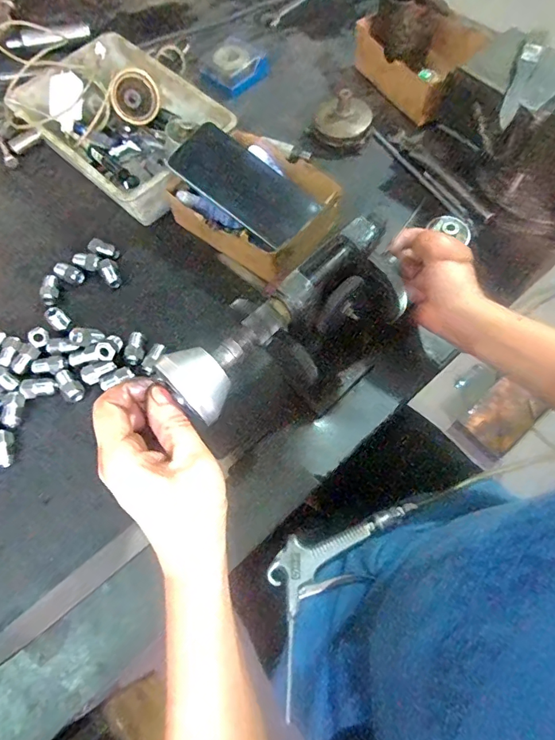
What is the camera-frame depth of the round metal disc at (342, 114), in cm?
57.9
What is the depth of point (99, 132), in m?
0.536
